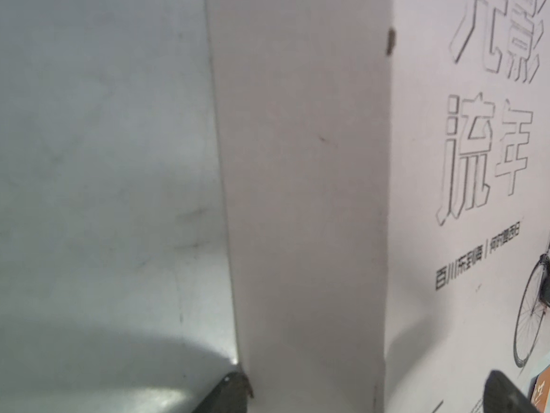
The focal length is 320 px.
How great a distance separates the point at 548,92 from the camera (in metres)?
0.116

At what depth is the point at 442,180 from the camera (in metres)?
0.075

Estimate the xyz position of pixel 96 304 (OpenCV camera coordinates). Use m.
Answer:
(-0.037, 0.020, 0.082)

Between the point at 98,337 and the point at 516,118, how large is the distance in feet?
0.443

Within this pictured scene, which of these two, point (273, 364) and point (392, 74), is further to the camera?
point (273, 364)

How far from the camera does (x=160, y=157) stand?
0.082 metres

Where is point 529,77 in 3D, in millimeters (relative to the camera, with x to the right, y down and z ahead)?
(91, -44, 96)

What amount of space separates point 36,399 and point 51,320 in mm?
16

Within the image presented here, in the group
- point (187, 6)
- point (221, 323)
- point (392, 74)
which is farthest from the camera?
point (221, 323)

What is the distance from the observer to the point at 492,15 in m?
0.072

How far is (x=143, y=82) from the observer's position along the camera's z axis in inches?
3.04

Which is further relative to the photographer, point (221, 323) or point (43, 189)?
point (221, 323)

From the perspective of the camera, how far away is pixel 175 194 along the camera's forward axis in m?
0.085

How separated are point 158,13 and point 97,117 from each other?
0.024 metres

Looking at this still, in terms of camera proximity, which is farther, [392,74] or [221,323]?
[221,323]

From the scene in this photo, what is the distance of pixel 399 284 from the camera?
7.6cm

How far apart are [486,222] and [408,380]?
5.7 centimetres

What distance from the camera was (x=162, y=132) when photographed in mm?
81

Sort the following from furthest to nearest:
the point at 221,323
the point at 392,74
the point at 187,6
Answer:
the point at 221,323
the point at 187,6
the point at 392,74

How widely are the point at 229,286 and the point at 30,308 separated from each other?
4.0 cm

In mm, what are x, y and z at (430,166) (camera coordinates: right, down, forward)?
(38, -9, 71)

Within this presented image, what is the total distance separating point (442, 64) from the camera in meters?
0.064
